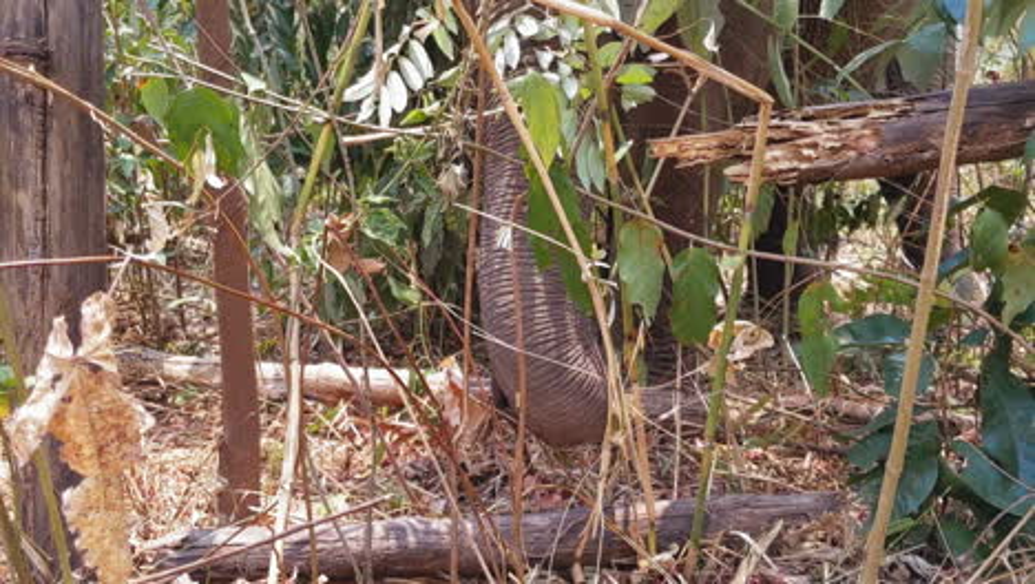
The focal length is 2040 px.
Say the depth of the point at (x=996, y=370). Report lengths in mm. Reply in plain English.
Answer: The z-distance from the camera to the point at (x=996, y=370) is 4079 millimetres.
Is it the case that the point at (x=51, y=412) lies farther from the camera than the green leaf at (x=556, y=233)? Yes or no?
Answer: no
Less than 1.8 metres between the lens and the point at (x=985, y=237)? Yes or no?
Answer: no
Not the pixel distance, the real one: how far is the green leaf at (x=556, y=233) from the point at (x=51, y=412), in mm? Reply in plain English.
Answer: Taking depth into account, the green leaf at (x=556, y=233) and the point at (x=51, y=412) are 1190 millimetres apart.
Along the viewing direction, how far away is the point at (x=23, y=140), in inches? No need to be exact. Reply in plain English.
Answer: The estimated depth of the point at (x=23, y=140) from the camera is 142 inches.
